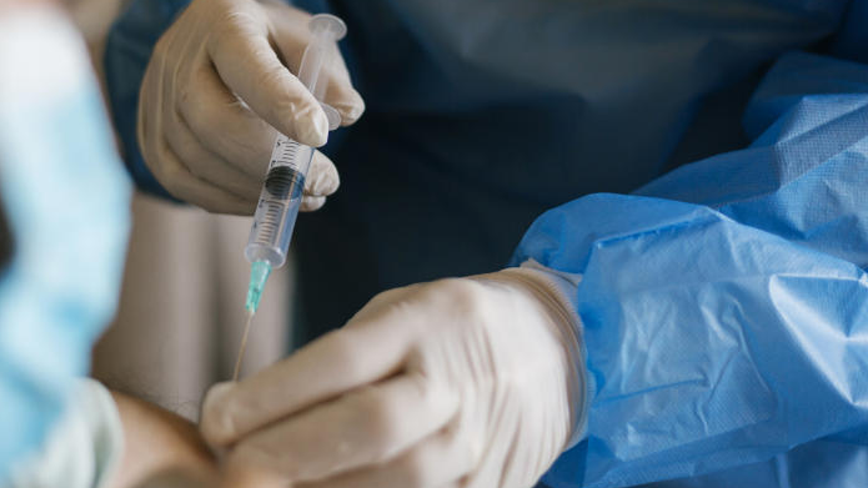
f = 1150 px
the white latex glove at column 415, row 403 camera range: 38.7 cm
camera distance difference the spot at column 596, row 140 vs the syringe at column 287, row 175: 7.5 cm
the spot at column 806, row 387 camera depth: 41.8 cm
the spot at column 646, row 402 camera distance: 42.3 cm
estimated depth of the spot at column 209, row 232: 59.1 cm
